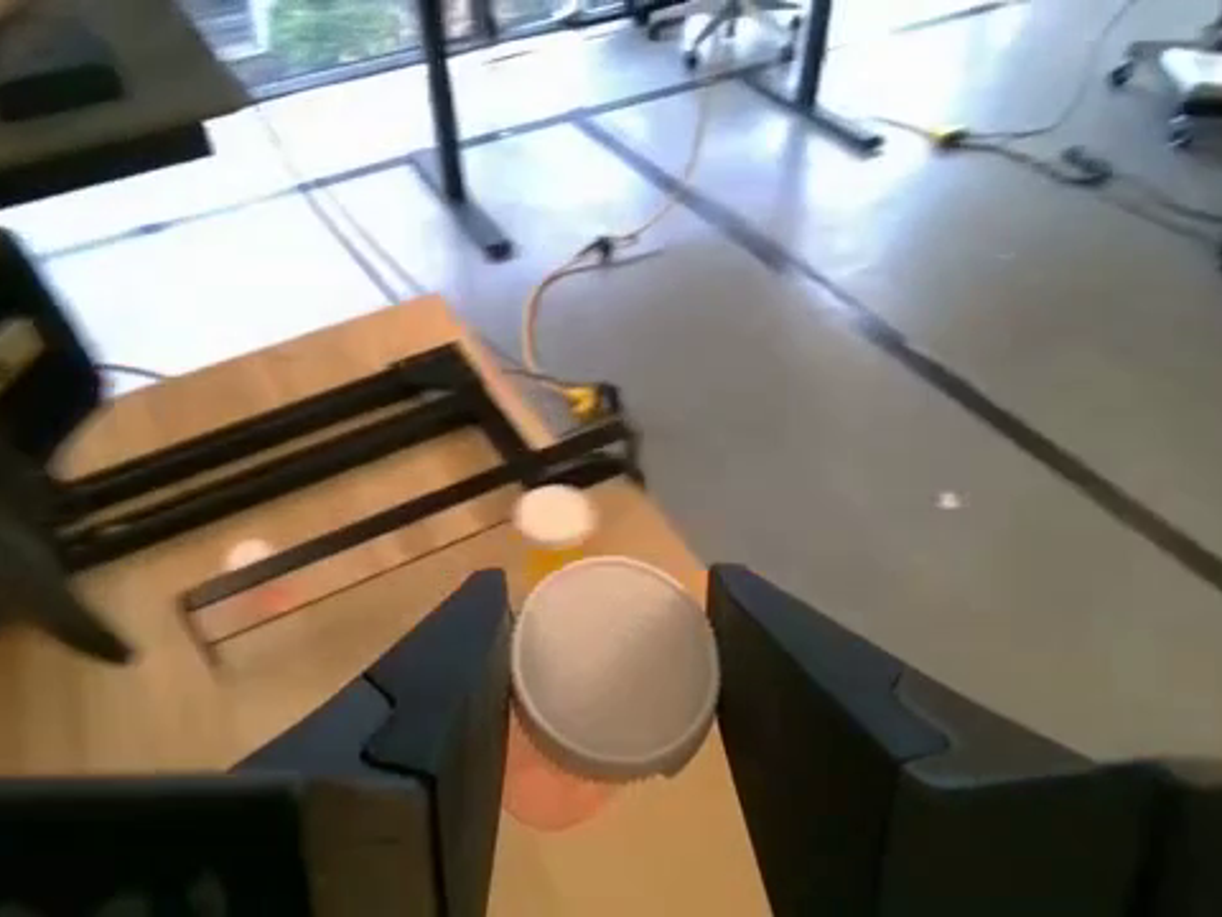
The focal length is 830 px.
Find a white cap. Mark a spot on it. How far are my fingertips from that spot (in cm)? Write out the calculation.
Where the fingertips would meet: pixel (620, 599), depth ≈ 10.9 cm
White cap: pixel (614, 658), depth ≈ 9.6 cm
Forward = object depth − fingertip depth = 9.6 − 10.9 = -1.3 cm
Right of the fingertips ≈ -0.2 cm
Down from the fingertips ≈ 0.5 cm
Straight-line distance = √(forward² + right² + down²) = √((-1.3)² + (-0.2)² + 0.5²) = 1.4 cm
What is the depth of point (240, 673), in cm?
32.4
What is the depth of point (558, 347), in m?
2.052
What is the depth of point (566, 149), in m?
2.802
